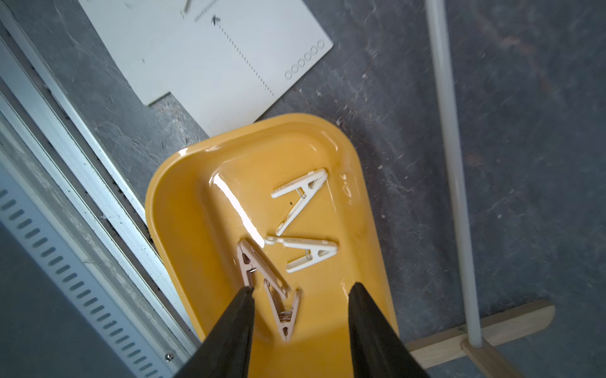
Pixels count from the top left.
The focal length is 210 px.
- Does point 265,139 lie farther from the camera than point 86,340? Write 1 for yes and 0 for no.
- 0
- Distance from camera to point 342,221: does it exceed 120 millimetres? Write 1 for yes and 0 for no.
- 1
- Estimate the distance between the camera and point 541,296. Answer in mm. Tell me briefly.
- The camera is 283 millimetres from point 541,296.
- the depth at point 93,350? Answer in mm. Tell me briefly.
- The depth is 251 millimetres.
- If I'm looking through this camera, how far away is point 466,173? Answer in mm. Tell me briefly.
- 238 millimetres or so.
- What is the distance between the camera and point 296,190? Answer in mm. Tell me briefly.
- 223 millimetres or so.
